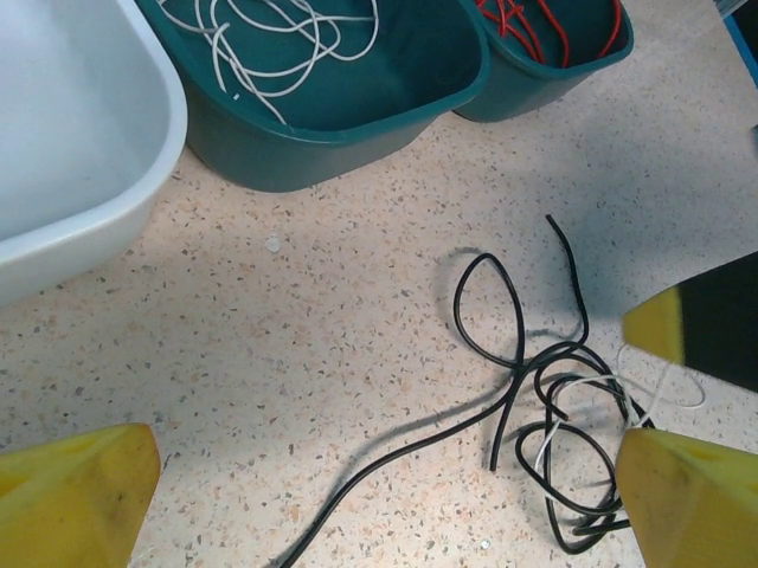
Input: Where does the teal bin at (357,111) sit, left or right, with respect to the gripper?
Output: left
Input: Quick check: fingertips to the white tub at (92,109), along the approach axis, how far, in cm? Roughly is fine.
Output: about 14 centimeters
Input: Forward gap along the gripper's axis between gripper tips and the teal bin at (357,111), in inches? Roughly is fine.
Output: about 9 inches
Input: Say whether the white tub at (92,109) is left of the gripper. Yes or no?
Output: yes
